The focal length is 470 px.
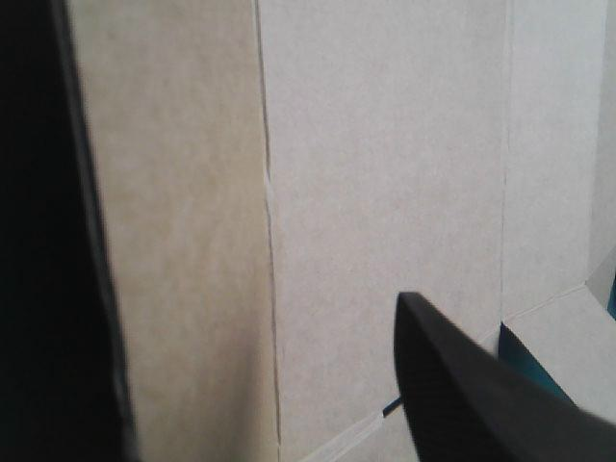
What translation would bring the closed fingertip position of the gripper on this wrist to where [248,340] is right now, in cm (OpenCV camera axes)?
(-1.9, 1.0, 3.0)

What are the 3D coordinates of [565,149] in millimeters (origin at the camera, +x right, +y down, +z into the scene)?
(181, -40, 333)

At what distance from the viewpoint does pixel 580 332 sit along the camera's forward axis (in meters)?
0.33

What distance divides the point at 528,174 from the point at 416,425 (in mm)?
242

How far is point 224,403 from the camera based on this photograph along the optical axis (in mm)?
104

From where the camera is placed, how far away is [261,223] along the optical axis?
0.493 ft

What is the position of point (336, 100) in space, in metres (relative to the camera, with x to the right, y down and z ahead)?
(0.011, -0.038, 0.170)

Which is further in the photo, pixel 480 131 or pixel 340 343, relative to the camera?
pixel 480 131

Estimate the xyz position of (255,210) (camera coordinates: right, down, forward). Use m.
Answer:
(-0.015, 0.001, 0.148)

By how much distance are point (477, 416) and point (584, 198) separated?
36.6 centimetres

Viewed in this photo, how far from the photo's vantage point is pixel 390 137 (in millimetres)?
195

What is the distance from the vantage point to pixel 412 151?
0.679 feet

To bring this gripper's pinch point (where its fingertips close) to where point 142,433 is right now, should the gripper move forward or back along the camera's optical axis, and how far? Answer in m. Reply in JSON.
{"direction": "back", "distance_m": 0.054}

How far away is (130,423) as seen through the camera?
0.07 metres

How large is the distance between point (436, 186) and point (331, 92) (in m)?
0.08

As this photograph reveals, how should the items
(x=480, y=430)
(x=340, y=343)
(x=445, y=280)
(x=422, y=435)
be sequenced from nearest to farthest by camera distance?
(x=480, y=430), (x=422, y=435), (x=340, y=343), (x=445, y=280)

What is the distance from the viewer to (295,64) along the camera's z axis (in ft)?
0.51

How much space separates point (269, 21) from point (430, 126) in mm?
99

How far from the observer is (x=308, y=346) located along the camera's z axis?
0.17 meters

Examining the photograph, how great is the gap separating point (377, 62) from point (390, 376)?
135 millimetres

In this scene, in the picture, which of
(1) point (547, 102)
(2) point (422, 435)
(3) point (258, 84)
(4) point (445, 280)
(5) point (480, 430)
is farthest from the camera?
(1) point (547, 102)

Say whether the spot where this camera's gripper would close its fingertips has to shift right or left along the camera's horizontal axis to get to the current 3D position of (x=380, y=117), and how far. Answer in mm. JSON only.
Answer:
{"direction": "right", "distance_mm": 29}

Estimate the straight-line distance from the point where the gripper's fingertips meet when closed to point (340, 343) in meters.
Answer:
0.07

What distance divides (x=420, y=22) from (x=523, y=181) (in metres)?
0.14

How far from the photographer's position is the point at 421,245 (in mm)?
219

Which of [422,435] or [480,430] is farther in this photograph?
[422,435]
